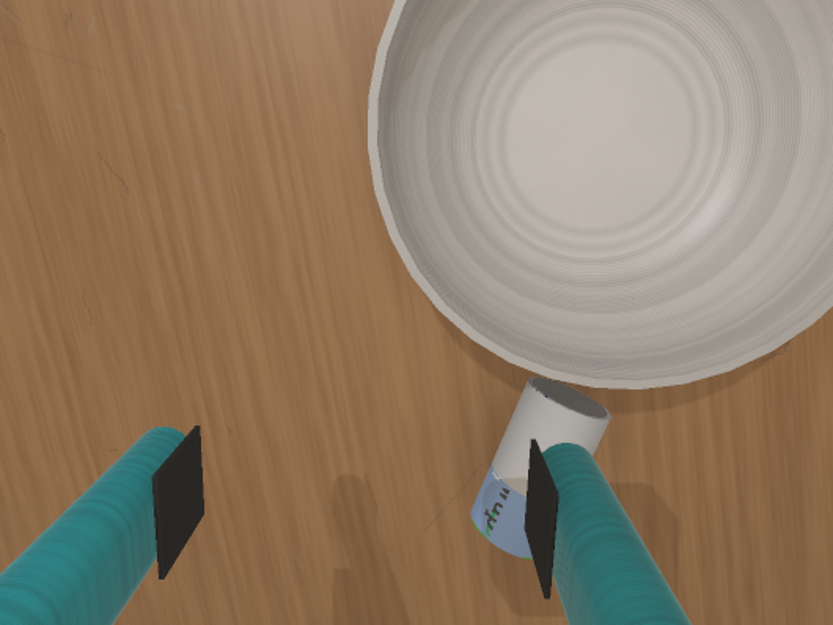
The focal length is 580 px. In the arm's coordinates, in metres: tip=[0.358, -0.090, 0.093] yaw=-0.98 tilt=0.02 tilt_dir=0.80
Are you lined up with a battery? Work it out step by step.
Battery: pixel (506, 478)
Spot straight below the gripper: (392, 329)
Offset right in the picture ≈ 0.046 m
Offset up in the picture ≈ -0.049 m
Picture right, in the arm's axes = (cos(yaw), sin(yaw)) = (cos(-0.98), sin(-0.98)) = (0.557, -0.830)
Picture up, in the arm's axes = (-sin(yaw), cos(yaw)) = (0.830, 0.557)
Move = offset right * picture right + offset up * picture up = 0.046 * (0.557, -0.830) + (-0.049) * (0.830, 0.557) = (-0.015, -0.065) m
Target = tip + move = (0.358, -0.090) + (-0.015, -0.065) = (0.343, -0.155) m
Length of the move = sqrt((-0.015)^2 + (-0.065)^2) = 0.067 m
Lined up (within 0.02 m)? 0.067 >= 0.02, so no
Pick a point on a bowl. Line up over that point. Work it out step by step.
Bowl: pixel (618, 110)
Spot straight below the gripper: (392, 329)
Offset right in the picture ≈ 0.082 m
Offset up in the picture ≈ 0.088 m
Picture right, in the arm's axes = (cos(yaw), sin(yaw)) = (cos(-0.98), sin(-0.98)) = (0.557, -0.830)
Picture up, in the arm's axes = (-sin(yaw), cos(yaw)) = (0.830, 0.557)
Move = offset right * picture right + offset up * picture up = 0.082 * (0.557, -0.830) + 0.088 * (0.830, 0.557) = (0.119, -0.019) m
Target = tip + move = (0.358, -0.090) + (0.119, -0.019) = (0.477, -0.109) m
Length of the move = sqrt(0.119^2 + (-0.019)^2) = 0.121 m
Lined up to begin with (within 0.02 m)? 0.121 >= 0.02, so no
